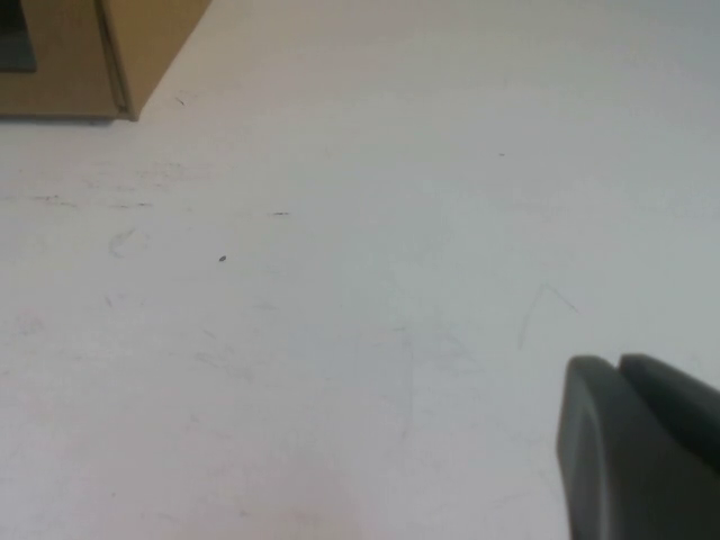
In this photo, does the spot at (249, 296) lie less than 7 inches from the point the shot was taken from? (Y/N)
N

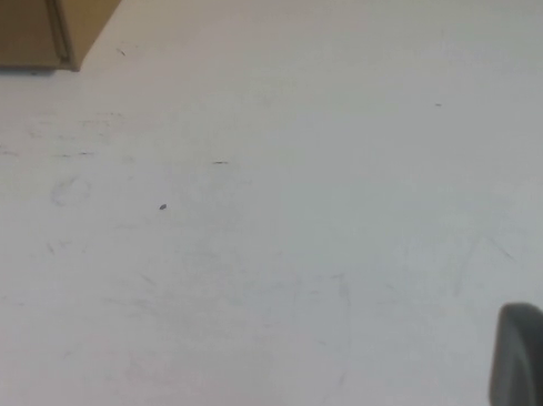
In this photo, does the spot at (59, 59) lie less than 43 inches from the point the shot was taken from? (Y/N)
Y

